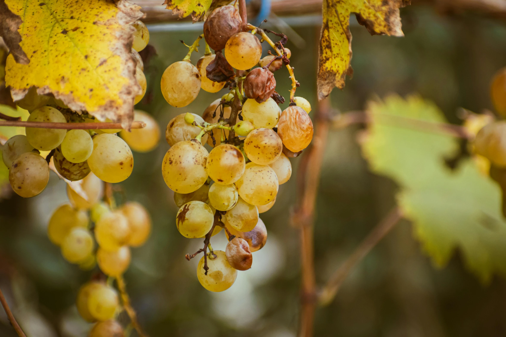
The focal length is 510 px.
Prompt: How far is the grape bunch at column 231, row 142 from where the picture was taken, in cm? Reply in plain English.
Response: The z-distance from the camera to the grape bunch at column 231, row 142 is 19.1 centimetres.

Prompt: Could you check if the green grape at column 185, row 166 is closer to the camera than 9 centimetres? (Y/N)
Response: N

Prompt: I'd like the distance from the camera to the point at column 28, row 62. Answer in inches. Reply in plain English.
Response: Measured from the camera, the point at column 28, row 62 is 7.1 inches away.

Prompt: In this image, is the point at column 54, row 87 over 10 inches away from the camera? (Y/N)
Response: N

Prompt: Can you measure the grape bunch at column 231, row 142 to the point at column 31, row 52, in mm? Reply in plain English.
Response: The distance from the grape bunch at column 231, row 142 to the point at column 31, row 52 is 78 millimetres.

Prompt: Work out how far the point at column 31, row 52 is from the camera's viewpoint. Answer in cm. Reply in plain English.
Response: Along the camera's viewing axis, the point at column 31, row 52 is 18.2 centimetres out.

